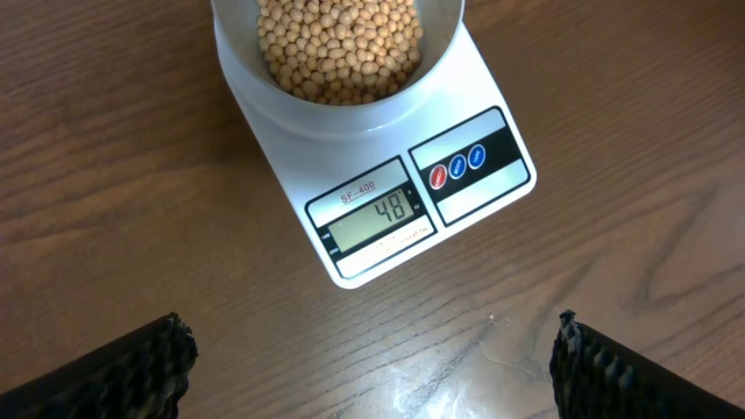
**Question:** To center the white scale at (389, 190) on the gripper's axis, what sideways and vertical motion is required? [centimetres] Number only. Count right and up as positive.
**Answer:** [0.9, -2.1]

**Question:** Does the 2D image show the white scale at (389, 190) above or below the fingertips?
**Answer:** above

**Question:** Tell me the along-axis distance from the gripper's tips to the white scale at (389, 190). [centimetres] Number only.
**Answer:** 14.8

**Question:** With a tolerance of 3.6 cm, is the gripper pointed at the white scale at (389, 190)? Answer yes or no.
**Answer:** yes

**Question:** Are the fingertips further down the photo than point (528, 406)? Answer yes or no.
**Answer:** no

